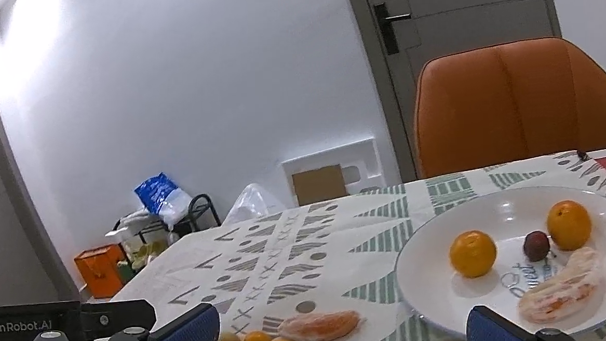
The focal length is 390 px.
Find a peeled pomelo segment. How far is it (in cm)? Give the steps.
Pixel: (317, 327)
Opposite edges: (277, 329), (357, 325)
Size in pixels = √((357 - 277)² + (329 - 325)²) = 80 px
Physical size ≈ 6.7 cm
Distance = focal length × physical size / size in pixels = 390 × 6.7 / 80 = 32.7 cm
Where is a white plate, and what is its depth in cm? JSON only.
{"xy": [438, 292], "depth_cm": 29.7}
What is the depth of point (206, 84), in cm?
176.6
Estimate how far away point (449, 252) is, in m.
0.317
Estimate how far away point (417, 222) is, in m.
0.438
